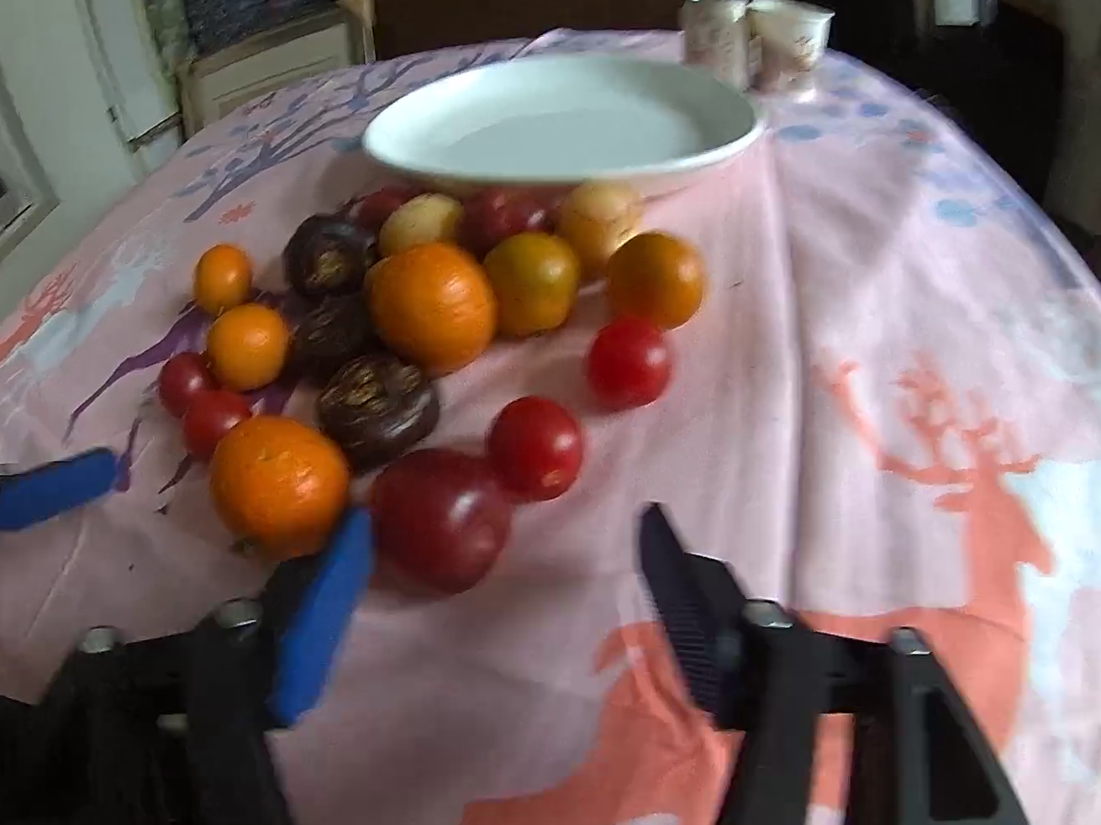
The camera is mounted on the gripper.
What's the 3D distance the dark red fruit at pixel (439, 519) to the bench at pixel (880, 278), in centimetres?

Roughly 21.3 centimetres.

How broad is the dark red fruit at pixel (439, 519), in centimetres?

My estimate is 3.7 centimetres.

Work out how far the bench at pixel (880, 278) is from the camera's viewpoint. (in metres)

Looks like 0.187 metres.

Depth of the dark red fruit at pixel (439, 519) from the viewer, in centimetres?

Depth: 11.9 centimetres.

